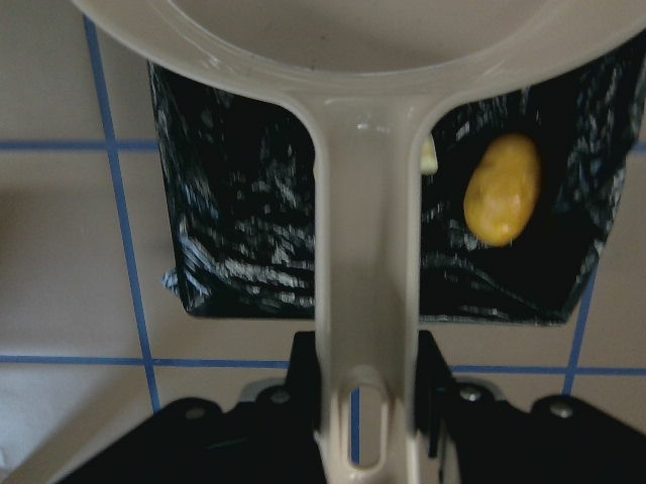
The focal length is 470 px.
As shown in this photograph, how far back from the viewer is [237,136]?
1.197 ft

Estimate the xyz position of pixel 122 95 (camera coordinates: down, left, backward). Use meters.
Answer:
(-0.133, 0.190, -0.430)

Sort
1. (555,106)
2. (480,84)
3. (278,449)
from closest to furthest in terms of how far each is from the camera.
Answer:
(278,449)
(480,84)
(555,106)

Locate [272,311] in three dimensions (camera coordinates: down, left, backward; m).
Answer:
(0.057, 0.048, -0.381)

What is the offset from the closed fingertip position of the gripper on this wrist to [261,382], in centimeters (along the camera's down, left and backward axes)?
(12.3, 9.0, -37.6)

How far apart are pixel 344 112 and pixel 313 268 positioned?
246 millimetres

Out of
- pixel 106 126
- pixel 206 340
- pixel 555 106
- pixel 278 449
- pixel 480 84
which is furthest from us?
pixel 206 340

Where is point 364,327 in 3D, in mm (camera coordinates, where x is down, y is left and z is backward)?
(27, -10, -147)

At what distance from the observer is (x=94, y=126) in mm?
441

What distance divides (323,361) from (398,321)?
1.02 inches

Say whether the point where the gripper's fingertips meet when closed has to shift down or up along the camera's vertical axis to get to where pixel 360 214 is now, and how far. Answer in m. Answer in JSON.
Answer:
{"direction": "up", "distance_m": 0.047}

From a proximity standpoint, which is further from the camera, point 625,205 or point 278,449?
point 625,205

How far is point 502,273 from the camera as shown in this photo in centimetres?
38.2

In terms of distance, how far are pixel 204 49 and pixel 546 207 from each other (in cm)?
28.4

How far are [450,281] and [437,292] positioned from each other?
1.4 centimetres

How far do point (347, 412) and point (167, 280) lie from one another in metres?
0.342

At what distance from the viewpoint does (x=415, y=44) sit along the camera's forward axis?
18.5 cm

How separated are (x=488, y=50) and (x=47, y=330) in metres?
0.533

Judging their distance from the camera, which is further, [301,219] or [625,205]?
[625,205]

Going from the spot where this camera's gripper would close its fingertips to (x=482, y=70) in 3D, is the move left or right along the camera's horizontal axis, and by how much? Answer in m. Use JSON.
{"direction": "right", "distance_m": 0.046}

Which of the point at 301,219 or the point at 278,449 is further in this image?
the point at 301,219

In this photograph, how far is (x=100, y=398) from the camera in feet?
1.815

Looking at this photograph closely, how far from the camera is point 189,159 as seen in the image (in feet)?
1.188

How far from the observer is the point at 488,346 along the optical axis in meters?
0.512

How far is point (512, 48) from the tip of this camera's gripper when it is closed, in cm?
12.9

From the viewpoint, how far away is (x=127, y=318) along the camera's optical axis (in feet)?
1.681

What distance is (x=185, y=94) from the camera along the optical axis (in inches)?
13.83
